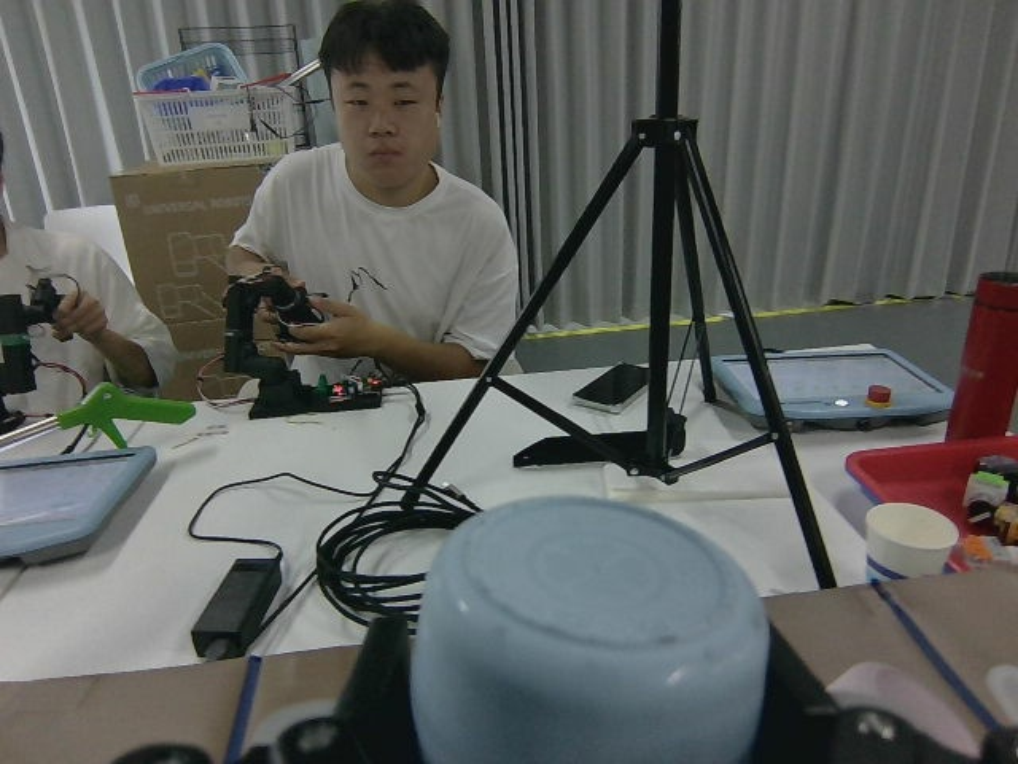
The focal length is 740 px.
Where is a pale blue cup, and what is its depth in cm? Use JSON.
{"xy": [592, 635], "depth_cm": 10.7}
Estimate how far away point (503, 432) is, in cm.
103.9
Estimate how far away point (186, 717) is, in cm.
49.7
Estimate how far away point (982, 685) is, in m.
0.49
